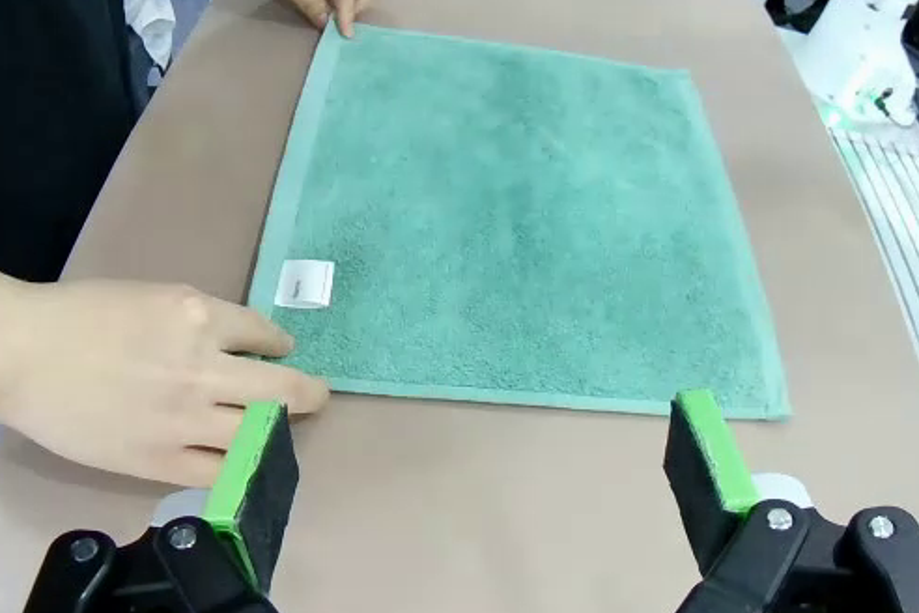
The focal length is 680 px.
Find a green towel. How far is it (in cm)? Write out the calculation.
Pixel: (522, 210)
Edges: (271, 201), (748, 241)
Apparent span = sqrt((748 - 271)^2 + (241 - 201)^2) = 479 px
Real span ≈ 34.2 cm
Depth = focal length * real span / apparent span = 680 * 34.2 / 479 = 48.6 cm
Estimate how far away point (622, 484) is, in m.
0.346
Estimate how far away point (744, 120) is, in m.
0.578
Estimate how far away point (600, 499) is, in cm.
33.9
